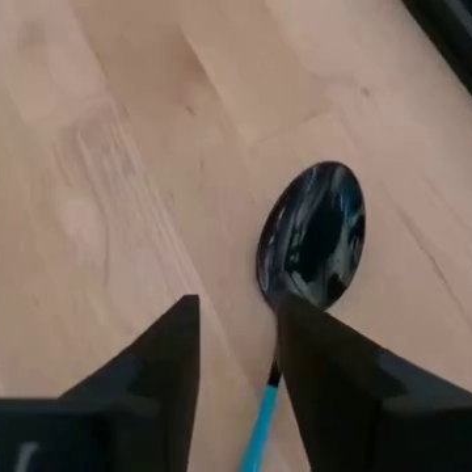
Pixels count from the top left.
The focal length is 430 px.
Input: Compute the distance along the gripper's forward axis from the finger tips to the spoon seen at (312, 236). Measure in millimetres.
Output: ~55 mm
Input: Gripper aimed at the spoon seen at (312, 236), within 20 mm? Write 1 for yes and 0 for no.
Output: 0
